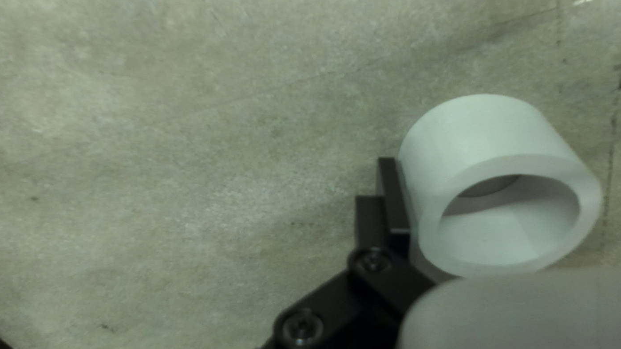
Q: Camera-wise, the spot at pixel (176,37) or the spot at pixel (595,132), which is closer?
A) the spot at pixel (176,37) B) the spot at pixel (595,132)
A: A) the spot at pixel (176,37)
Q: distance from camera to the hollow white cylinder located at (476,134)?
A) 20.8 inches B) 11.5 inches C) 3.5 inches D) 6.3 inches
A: D) 6.3 inches
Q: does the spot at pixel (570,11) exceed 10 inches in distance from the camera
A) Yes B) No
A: B) No
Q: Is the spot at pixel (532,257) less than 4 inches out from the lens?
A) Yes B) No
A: B) No
